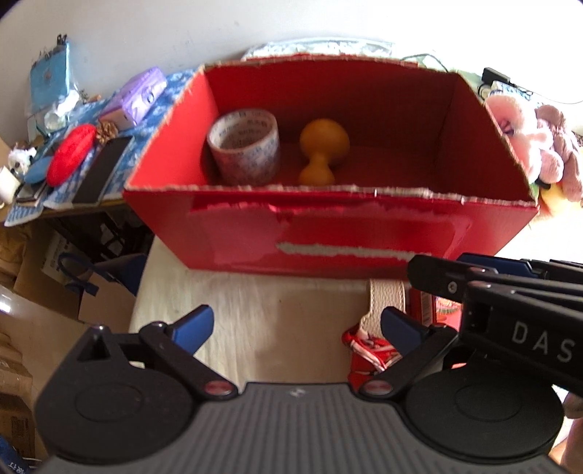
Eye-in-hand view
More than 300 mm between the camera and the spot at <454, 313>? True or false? false
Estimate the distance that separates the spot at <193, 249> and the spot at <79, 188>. Roughly 359 mm in a straight line.
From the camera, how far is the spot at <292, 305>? Around 252 mm.
